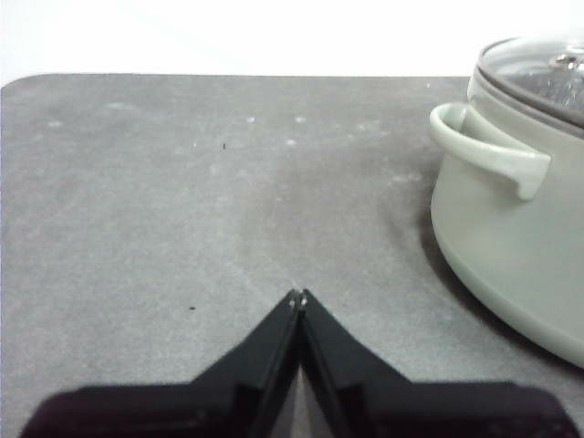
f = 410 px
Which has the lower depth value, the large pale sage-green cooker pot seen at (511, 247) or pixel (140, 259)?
the large pale sage-green cooker pot seen at (511, 247)
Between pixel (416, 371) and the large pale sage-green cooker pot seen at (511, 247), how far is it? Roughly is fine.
3 inches
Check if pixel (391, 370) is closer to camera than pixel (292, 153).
yep
